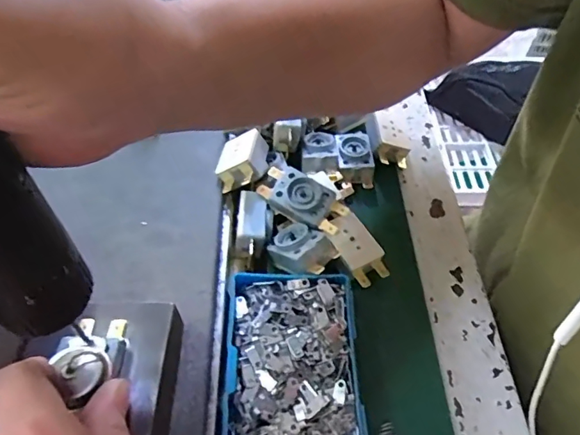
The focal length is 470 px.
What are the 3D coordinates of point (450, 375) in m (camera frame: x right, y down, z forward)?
(0.092, 0.090, 0.273)

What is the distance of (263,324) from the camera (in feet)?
0.90

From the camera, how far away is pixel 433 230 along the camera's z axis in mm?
331

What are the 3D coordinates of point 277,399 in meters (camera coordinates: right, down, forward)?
(-0.006, 0.096, 0.254)

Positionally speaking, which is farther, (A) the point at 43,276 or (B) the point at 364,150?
(B) the point at 364,150

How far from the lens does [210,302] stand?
0.887ft

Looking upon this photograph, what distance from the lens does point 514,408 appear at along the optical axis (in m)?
0.26

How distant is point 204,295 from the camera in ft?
0.89

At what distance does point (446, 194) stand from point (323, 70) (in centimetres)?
18.7

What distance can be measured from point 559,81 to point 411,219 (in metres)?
0.13

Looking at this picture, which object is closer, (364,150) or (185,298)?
(185,298)

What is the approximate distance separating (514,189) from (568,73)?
0.384ft

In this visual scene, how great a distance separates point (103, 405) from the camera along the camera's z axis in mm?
191

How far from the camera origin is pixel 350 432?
0.790 feet

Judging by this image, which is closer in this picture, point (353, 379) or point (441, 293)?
point (353, 379)

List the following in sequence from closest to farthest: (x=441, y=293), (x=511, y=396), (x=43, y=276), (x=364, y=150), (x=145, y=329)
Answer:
1. (x=43, y=276)
2. (x=145, y=329)
3. (x=511, y=396)
4. (x=441, y=293)
5. (x=364, y=150)

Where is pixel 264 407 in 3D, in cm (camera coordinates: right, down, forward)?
(-1.3, 9.8, 25.1)

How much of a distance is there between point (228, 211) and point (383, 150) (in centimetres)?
12.7

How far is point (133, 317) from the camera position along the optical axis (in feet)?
0.77

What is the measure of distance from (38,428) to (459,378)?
8.45 inches

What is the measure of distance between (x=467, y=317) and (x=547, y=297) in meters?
0.05

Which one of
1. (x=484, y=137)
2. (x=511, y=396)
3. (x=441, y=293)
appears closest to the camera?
(x=511, y=396)

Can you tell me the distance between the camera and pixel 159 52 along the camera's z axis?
0.14 meters
